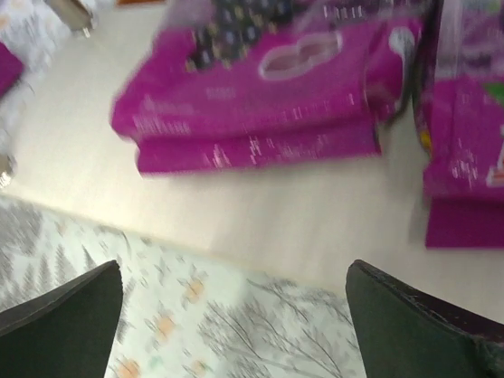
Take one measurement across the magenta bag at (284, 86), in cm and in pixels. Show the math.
Physical size ≈ 13.4 cm
Edges: (127, 86), (402, 86)
Size in the image = 402 − 127 = 275 px
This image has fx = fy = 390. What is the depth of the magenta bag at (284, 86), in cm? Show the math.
Distance from the camera = focal length × physical size / size in the image = 390 × 13.4 / 275 = 19.0 cm
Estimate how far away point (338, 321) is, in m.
0.243
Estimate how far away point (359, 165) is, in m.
0.207
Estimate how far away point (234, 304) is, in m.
0.274
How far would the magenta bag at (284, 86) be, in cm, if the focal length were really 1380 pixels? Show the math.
Distance from the camera = focal length × physical size / size in the image = 1380 × 13.4 / 275 = 67.2 cm
